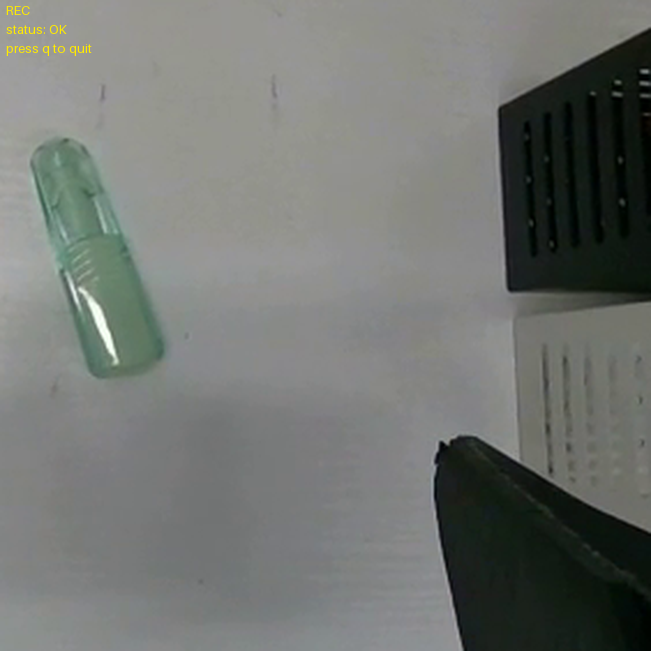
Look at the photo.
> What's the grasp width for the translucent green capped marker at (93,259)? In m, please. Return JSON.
{"value_m": 0.03}
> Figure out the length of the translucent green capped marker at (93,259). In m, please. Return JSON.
{"value_m": 0.09}
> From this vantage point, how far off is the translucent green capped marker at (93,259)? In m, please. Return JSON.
{"value_m": 0.31}
